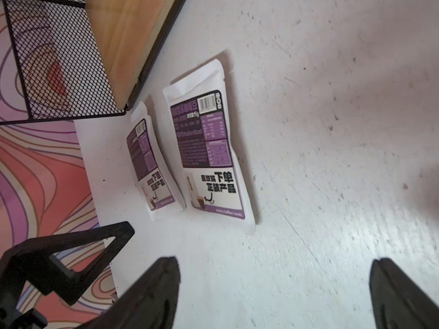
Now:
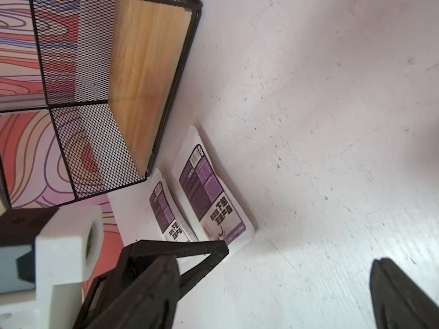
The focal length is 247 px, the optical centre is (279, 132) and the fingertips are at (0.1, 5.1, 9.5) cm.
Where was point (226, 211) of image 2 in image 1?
[226, 187]
